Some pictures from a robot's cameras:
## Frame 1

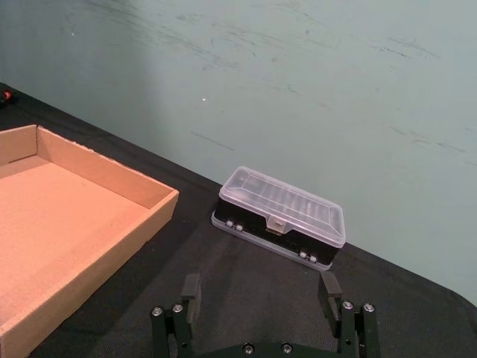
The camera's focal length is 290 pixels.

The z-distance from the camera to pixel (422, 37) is 20.5 in.
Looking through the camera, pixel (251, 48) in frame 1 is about 24.7 in away.
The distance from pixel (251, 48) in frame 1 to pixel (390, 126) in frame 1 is 13.1 in.
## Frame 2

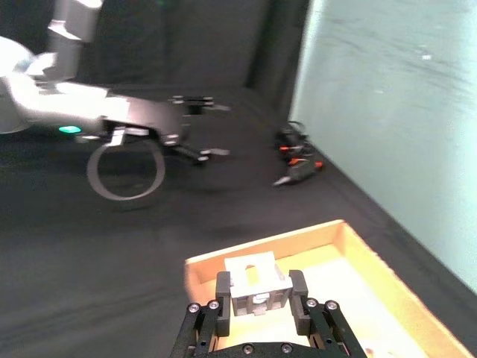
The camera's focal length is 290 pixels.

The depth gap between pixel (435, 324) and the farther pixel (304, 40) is 28.2 in.
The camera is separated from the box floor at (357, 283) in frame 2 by 13.6 in.
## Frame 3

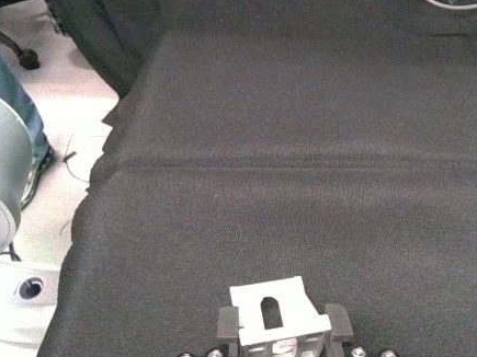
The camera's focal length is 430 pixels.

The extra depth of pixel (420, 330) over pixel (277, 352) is 1.8 in.
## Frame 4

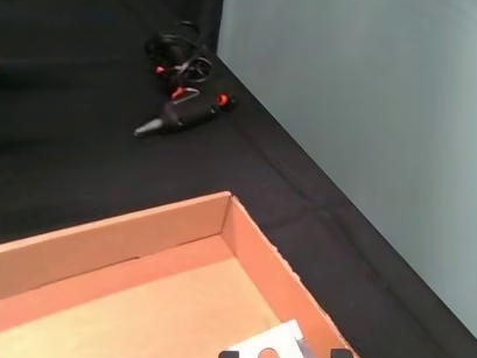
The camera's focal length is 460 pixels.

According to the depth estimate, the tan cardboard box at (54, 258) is 10.7 in from the camera.
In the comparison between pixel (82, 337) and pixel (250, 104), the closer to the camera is pixel (82, 337).
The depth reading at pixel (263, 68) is 39.3 in.
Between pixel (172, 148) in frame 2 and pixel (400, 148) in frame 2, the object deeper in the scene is pixel (400, 148) in frame 2.
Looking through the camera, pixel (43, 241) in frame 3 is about 41.9 in away.
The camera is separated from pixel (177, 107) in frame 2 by 14.5 in.
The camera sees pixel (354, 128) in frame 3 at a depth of 10.9 in.
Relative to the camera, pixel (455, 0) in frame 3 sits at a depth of 14.0 in.
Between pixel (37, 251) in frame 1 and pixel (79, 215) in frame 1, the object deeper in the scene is pixel (79, 215) in frame 1.
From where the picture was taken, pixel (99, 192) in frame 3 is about 10.5 in away.
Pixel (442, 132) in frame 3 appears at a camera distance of 10.7 in.
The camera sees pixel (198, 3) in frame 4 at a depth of 40.1 in.
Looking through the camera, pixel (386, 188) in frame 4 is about 29.2 in away.
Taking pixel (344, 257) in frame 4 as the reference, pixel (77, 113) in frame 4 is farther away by 2.3 in.
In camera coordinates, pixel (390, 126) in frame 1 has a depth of 23.1 in.
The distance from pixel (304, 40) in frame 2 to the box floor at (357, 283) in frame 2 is 35.0 in.
